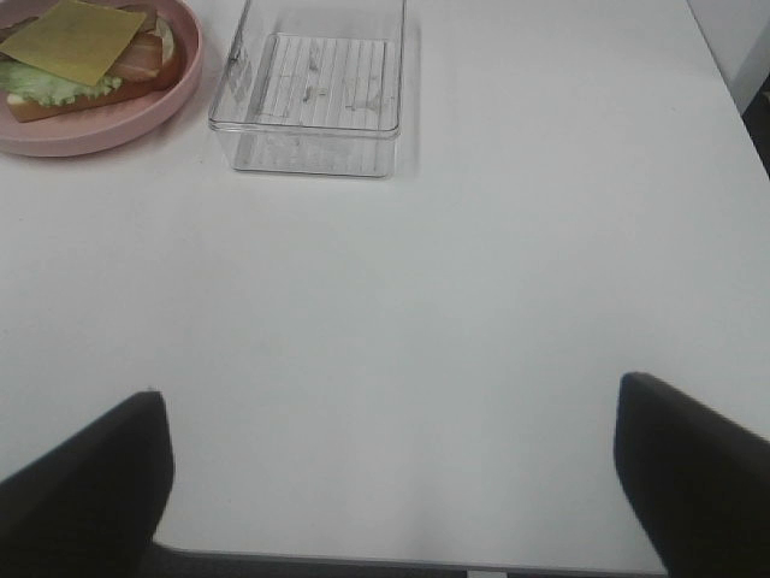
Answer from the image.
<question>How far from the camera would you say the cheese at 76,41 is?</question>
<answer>approx. 19.0 inches</answer>
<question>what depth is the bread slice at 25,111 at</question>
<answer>approx. 18.1 inches</answer>
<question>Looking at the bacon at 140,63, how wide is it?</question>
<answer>approx. 1.2 inches</answer>
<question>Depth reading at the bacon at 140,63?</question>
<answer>approx. 18.8 inches</answer>
